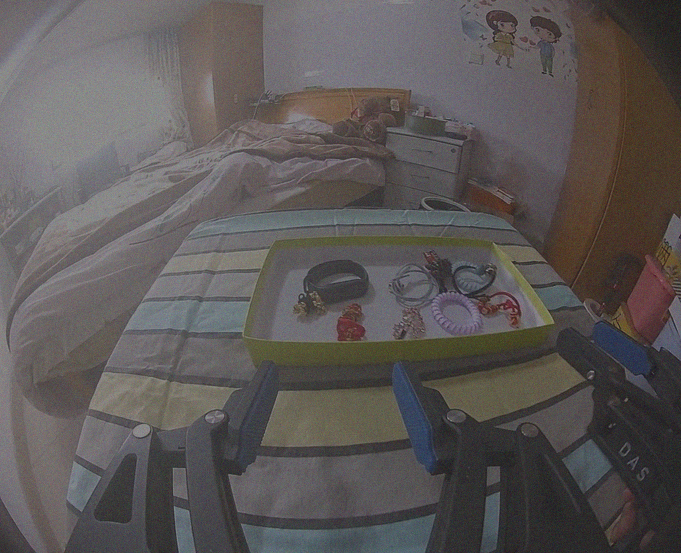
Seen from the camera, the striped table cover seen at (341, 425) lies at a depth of 166 millimetres.
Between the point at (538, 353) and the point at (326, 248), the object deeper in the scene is the point at (326, 248).
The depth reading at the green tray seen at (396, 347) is 184 millimetres.
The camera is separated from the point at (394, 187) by 1280 millimetres.
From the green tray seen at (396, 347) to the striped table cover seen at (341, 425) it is 69 millimetres.
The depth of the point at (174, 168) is 1238 millimetres.
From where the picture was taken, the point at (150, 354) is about 197 millimetres away.
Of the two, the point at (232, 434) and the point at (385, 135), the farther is the point at (385, 135).
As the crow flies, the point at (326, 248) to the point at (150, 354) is 222 millimetres.
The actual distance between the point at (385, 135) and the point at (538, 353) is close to 1274 millimetres.
